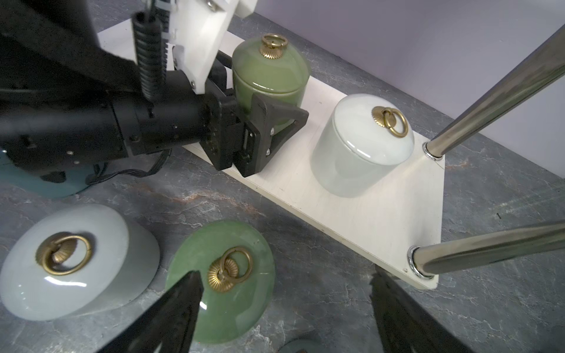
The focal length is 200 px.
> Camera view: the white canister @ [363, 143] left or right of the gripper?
Right.
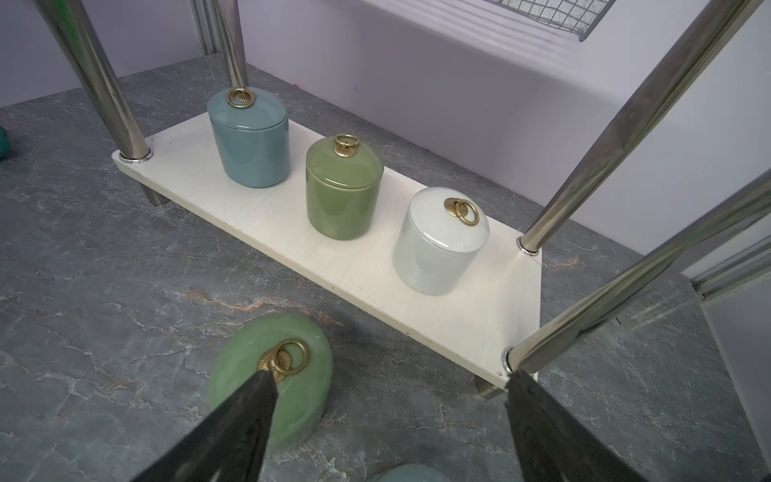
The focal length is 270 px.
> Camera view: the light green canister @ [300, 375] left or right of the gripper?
Left.
